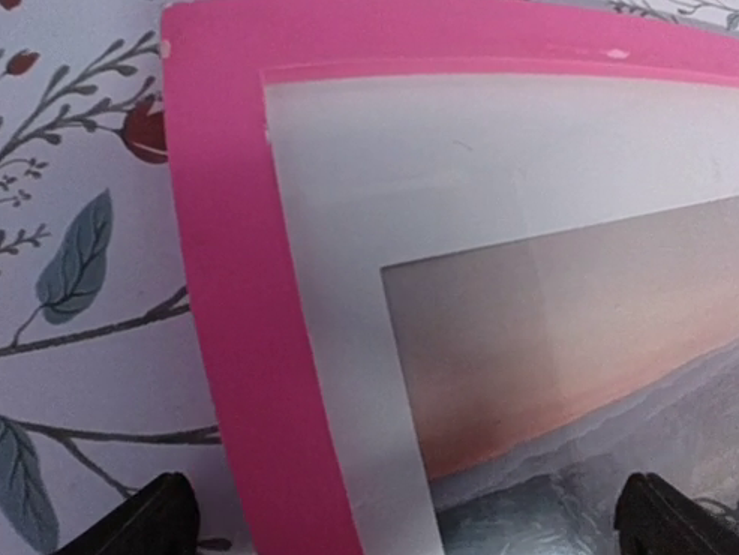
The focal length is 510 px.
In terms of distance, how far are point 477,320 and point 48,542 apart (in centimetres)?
11.7

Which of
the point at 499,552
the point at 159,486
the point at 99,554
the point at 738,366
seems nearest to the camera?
the point at 99,554

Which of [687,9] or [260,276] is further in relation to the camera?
[687,9]

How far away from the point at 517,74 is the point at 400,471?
0.112m

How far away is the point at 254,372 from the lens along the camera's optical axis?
0.312ft

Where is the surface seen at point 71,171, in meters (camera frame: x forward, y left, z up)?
(0.103, 0.069, 0.023)

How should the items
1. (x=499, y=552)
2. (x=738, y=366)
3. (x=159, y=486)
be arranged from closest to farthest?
(x=159, y=486) < (x=499, y=552) < (x=738, y=366)

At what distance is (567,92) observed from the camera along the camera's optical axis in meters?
0.139

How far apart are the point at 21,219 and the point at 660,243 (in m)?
0.177

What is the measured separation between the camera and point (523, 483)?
121 millimetres

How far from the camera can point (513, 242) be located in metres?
0.129

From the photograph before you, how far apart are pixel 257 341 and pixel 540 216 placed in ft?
0.268

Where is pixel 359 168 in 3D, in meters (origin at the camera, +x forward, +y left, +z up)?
(0.120, 0.003, 0.026)

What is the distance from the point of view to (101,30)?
4.23 inches

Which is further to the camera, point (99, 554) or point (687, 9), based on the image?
point (687, 9)

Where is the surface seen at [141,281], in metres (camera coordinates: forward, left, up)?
(0.106, 0.050, -0.001)

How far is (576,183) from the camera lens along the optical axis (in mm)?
137

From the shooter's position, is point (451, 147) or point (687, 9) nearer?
point (451, 147)

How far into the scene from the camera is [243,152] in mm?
101

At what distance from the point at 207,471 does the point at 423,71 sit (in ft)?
0.361

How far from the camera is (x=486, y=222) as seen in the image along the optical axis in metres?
0.127

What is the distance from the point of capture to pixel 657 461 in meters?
0.134

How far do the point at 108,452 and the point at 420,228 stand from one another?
0.090 meters
